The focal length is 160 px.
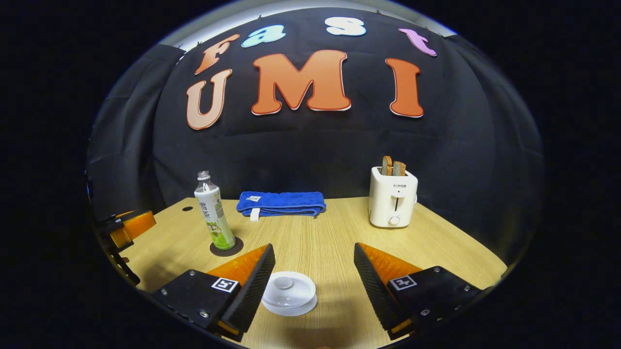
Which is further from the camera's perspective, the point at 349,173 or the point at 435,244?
the point at 349,173

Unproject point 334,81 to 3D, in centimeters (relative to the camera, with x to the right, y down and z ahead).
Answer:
(8.9, -42.3, 47.9)

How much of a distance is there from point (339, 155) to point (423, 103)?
47.8 centimetres

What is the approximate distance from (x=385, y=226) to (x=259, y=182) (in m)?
0.537

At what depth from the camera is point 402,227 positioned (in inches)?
15.66

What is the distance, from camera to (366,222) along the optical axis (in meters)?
0.465

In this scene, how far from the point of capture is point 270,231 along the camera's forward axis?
1.425 feet

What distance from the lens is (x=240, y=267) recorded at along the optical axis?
0.089m

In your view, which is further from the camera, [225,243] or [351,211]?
[351,211]

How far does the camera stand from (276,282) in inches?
6.80

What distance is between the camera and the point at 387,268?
3.31 inches

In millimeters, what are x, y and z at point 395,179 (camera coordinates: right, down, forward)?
(225, 0, 373)

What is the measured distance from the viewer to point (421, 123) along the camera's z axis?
505mm

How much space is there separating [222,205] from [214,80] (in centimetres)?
69.0

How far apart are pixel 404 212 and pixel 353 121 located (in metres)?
0.409

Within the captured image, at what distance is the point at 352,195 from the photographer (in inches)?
26.92

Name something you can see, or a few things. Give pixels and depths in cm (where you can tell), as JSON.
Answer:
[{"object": "white toaster", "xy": [393, 202], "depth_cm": 38.2}, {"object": "tabletop", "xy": [330, 237], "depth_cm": 39.8}, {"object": "coaster", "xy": [228, 252], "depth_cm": 31.2}, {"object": "water bottle", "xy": [212, 211]}, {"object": "folded blue towel", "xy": [280, 203], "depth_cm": 59.7}]

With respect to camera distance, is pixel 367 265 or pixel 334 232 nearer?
pixel 367 265
